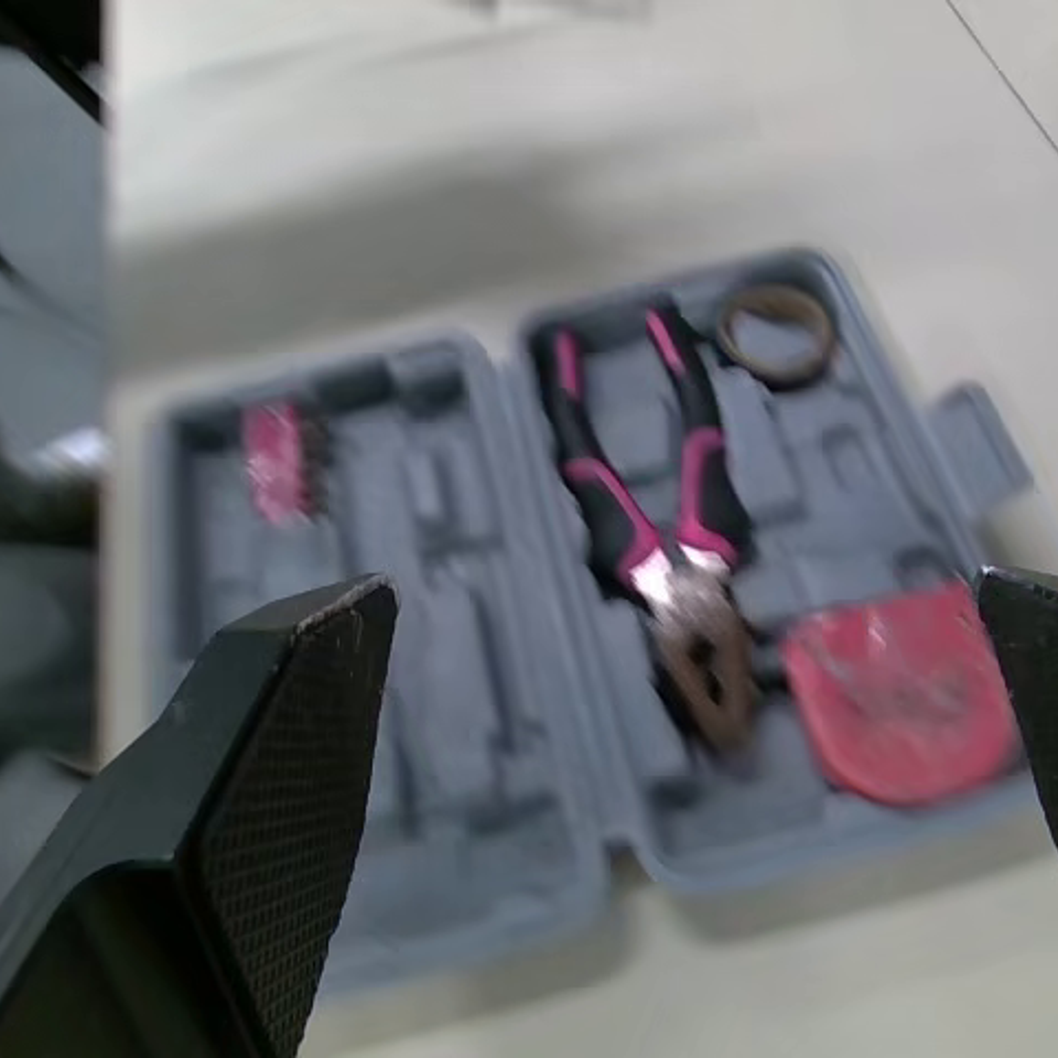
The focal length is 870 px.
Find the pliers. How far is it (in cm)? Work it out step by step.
Location: (682, 589)
Edge pixels: (589, 554), (744, 511)
Span in the image = √((744 − 589)² + (554 − 511)²) = 161 px
Real span ≈ 5.0 cm
Distance = focal length × real span ÷ span in the image = 870 × 5.0 ÷ 161 = 27.0 cm
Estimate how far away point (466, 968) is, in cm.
22.4
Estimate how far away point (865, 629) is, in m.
0.243
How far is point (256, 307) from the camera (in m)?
0.341
